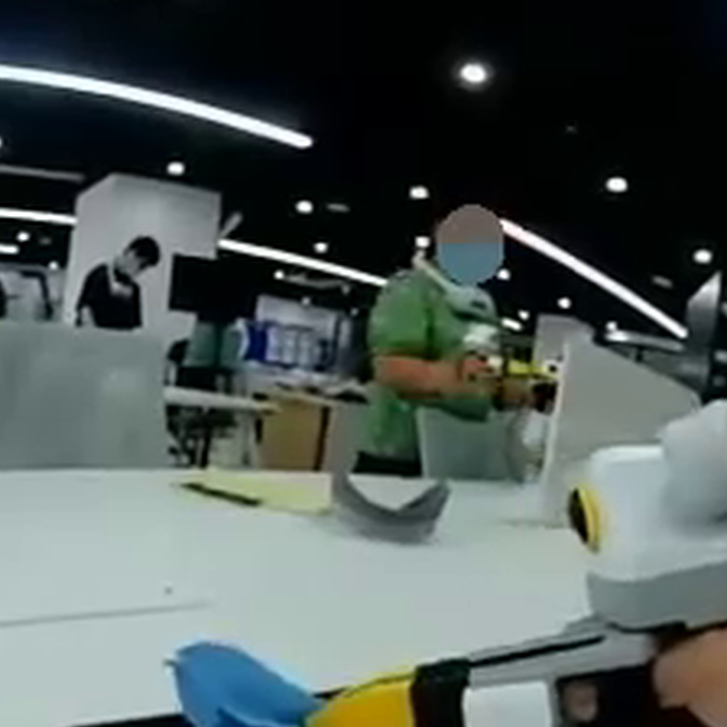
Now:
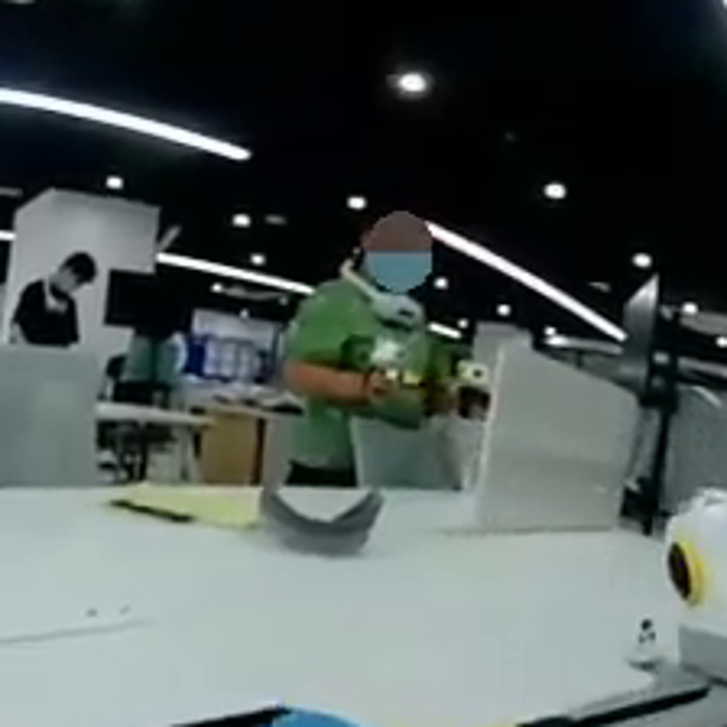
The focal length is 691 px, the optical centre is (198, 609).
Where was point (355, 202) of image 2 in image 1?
[417, 193]
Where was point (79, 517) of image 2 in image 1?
[150, 499]
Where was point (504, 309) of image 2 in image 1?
[565, 302]
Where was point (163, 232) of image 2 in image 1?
[225, 218]
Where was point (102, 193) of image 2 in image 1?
[163, 178]
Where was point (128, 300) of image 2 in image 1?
[191, 285]
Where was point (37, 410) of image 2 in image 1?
[102, 393]
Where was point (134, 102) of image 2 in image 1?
[196, 88]
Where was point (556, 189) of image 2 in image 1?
[618, 183]
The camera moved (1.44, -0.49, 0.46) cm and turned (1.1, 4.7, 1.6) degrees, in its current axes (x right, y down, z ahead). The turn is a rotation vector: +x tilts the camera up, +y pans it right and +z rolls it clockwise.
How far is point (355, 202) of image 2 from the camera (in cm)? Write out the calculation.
Same point in image 1: (417, 193)
Lens distortion: too large to triangulate
Depth by eye ≈ 496.8 cm
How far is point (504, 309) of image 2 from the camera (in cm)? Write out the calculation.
Same point in image 1: (565, 302)
Lens distortion: too large to triangulate
Depth by eye ≈ 567.6 cm
